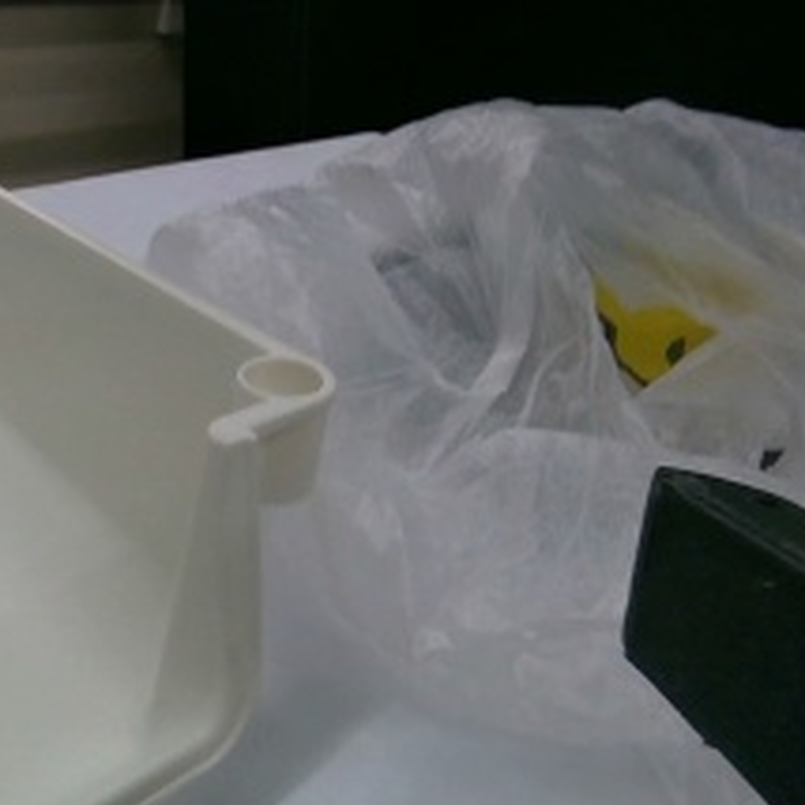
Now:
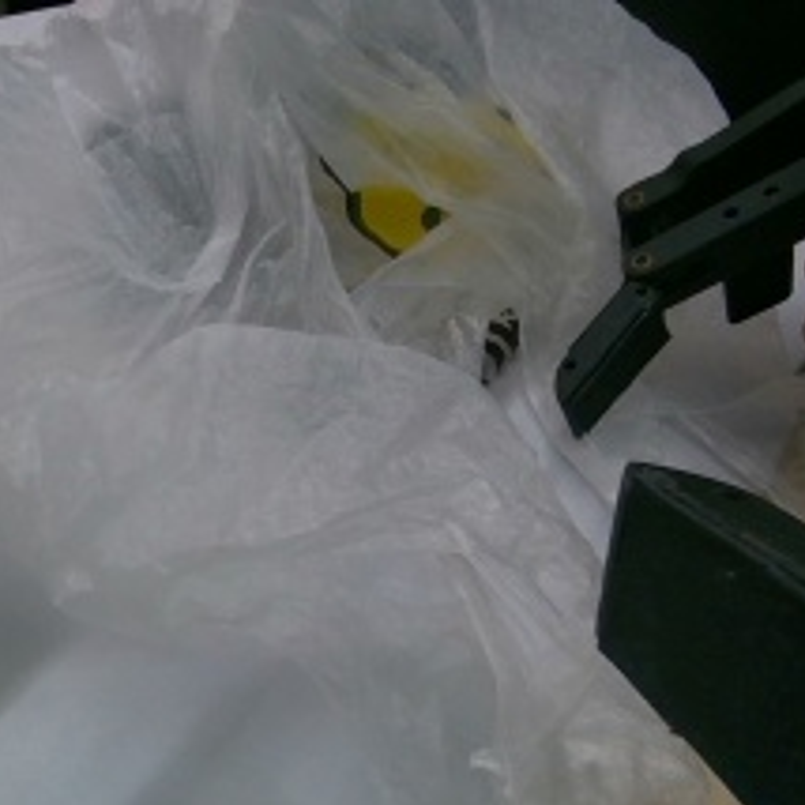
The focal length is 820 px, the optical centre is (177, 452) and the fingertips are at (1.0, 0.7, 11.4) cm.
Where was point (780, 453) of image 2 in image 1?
out of view
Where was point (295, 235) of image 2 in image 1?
[584, 350]
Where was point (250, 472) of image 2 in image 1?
[592, 556]
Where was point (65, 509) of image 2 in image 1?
[422, 575]
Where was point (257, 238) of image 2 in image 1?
[545, 353]
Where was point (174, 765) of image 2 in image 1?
out of view
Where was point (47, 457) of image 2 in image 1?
[406, 526]
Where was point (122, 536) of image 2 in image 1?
[477, 603]
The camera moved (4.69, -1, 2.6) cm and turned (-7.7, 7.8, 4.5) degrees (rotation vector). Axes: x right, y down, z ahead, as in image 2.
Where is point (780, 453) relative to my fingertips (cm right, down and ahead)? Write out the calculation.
Same point in image 1: out of view, so can't triangulate
Depth by eye ≈ 24.3 cm
Right of the camera ≈ 18.1 cm
Down from the camera ≈ 0.0 cm
From the fingertips = (right, down, depth) - fingertips = (18.1, 0.0, 24.3) - (1.0, 0.7, 11.4) = (17.1, -0.7, 12.9) cm
Between the fingers? no
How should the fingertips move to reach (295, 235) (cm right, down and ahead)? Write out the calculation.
Same point in image 1: (584, 350)
Lens distortion: small
Without the rotation = (584, 350) rotated by (7.7, -7.8, -4.5) degrees = (449, 218)
Parallax in x = 449 - 295 = 154 px
Pixels from centre = 449 - 177 = 272 px
Depth = (focal length * move right - pixels from centre * move ahead) / parallax = (820 * 4.69 - 272 * 2.6) / 154 = (3845.8 - 707.2) / 154 = 3138.6 / 154 = 20.4 cm
Right of the camera = (x - centre x) * depth / focal length = (295 - 177) * 20.4 / 820 = 2.9 cm
Down from the camera = (y - centre y) * depth / focal length = (235 - 452) * 20.4 / 820 = -5.4 cm
From the fingertips = (right, down, depth) - fingertips = (2.9, -5.4, 20.4) - (1.0, 0.7, 11.4) = (1.9, -6.1, 9.0) cm
Between the fingers? no
